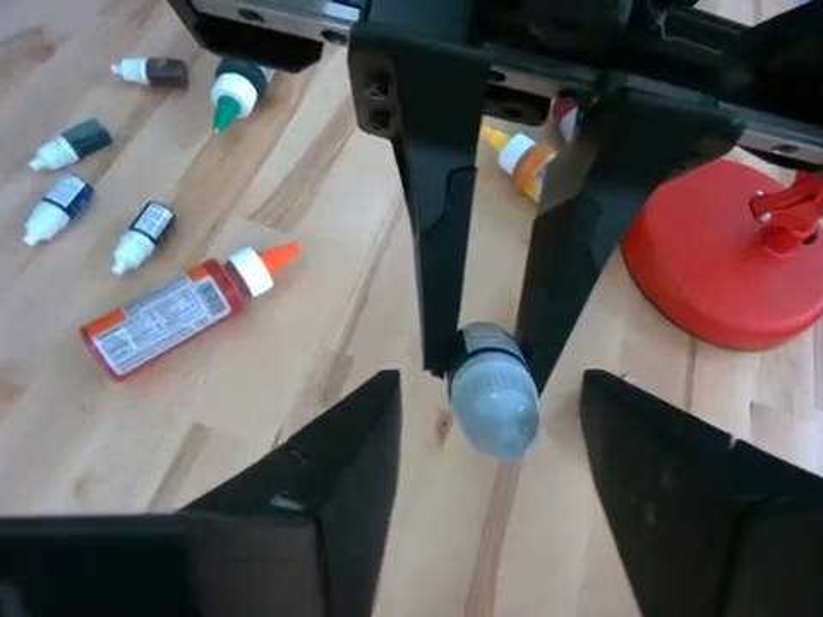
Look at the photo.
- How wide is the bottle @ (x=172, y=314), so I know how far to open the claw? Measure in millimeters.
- Probably around 30 mm.
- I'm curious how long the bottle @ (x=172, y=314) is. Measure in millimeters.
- Maybe 120 mm.
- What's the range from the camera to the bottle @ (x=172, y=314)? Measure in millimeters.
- I'd say 289 mm.
